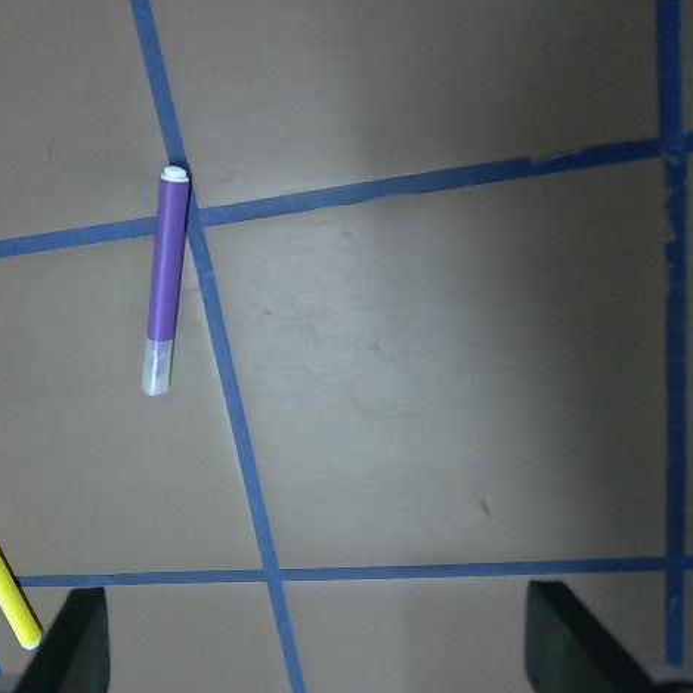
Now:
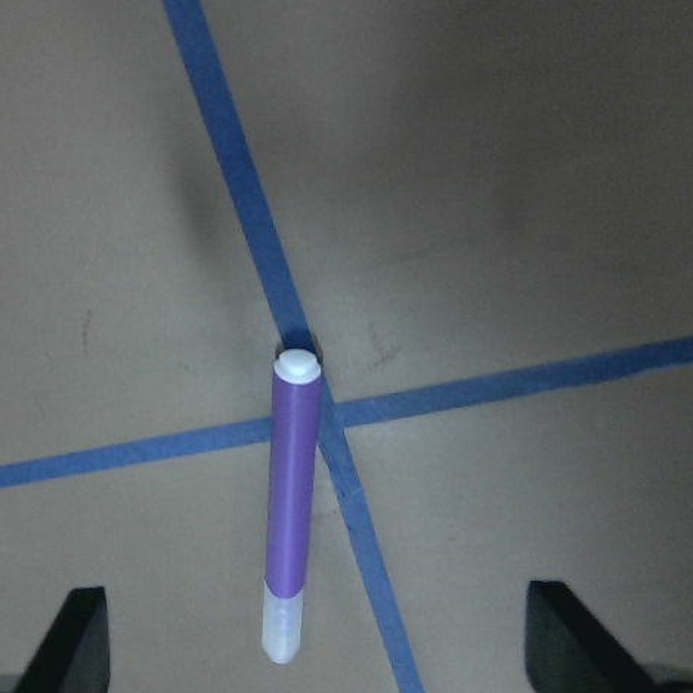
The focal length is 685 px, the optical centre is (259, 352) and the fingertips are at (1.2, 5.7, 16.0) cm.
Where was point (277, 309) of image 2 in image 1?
[167, 141]
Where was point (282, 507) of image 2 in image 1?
[158, 270]
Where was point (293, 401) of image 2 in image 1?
[168, 194]
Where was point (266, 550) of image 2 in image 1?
[148, 310]
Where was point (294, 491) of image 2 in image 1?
[166, 258]
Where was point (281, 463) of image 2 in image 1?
[159, 238]
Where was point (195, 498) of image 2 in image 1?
[107, 274]
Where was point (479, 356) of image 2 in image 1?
[284, 182]
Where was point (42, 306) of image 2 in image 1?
[25, 129]
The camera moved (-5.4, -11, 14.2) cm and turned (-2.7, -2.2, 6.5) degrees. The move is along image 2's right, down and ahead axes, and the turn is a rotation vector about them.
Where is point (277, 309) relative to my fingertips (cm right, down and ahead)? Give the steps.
Match in image 1: (167, 141)
Lens distortion: small
Without the rotation = (167, 141) rotated by (2.7, 2.2, -6.5) degrees = (167, 117)
Parallax in y = 117 - 309 = -192 px
Pixels from centre = 117 - 352 = -235 px
Depth = (focal length * move down - pixels from centre * move ahead) / parallax = (685 * (-11) - (-235) * 14.2) / (-192) = (-7535 - (-3337)) / (-192) = -4198 / (-192) = 21.9 cm
Right of the camera = (x - centre x) * depth / focal length = (277 - 259) * 21.9 / 685 = 0.6 cm
Down from the camera = (y - centre y) * depth / focal length = (309 - 352) * 21.9 / 685 = -1.4 cm
Offset = (right, down, depth) - fingertips = (0.6, -1.4, 21.9) - (1.2, 5.7, 16.0) = (-0.6, -7.1, 5.9) cm
Between the fingers? no
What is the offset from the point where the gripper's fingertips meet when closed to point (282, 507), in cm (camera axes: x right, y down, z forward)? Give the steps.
Match in image 1: (158, 270)
Lens distortion: small
Without the rotation = (158, 270) rotated by (2.7, 2.2, -6.5) degrees = (174, 248)
Parallax in y = 248 - 507 = -259 px
Pixels from centre = 248 - 352 = -104 px
Depth = (focal length * move down - pixels from centre * move ahead) / parallax = (685 * (-11) - (-104) * 14.2) / (-259) = (-7535 - (-1476.8)) / (-259) = -6058.2 / (-259) = 23.4 cm
Right of the camera = (x - centre x) * depth / focal length = (282 - 259) * 23.4 / 685 = 0.8 cm
Down from the camera = (y - centre y) * depth / focal length = (507 - 352) * 23.4 / 685 = 5.3 cm
Offset = (right, down, depth) - fingertips = (0.8, 5.3, 23.4) - (1.2, 5.7, 16.0) = (-0.4, -0.4, 7.4) cm
Between the fingers? no
